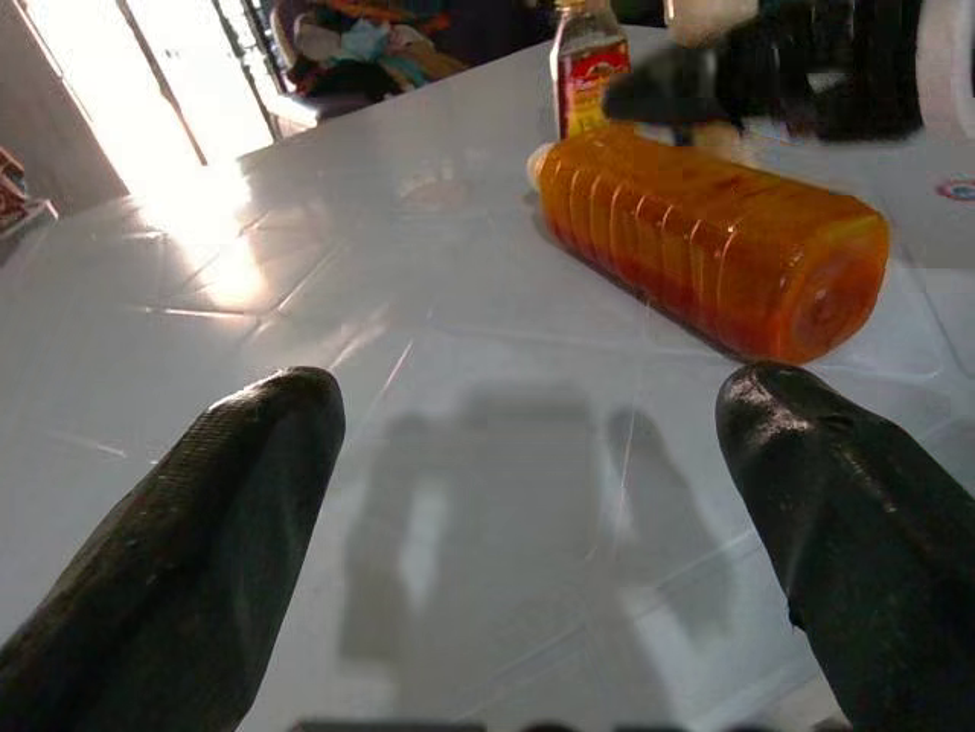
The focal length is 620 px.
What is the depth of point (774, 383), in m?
0.09
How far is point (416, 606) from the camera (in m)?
0.19
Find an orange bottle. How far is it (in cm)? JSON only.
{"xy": [710, 243], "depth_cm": 23.2}
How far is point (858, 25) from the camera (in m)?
0.19
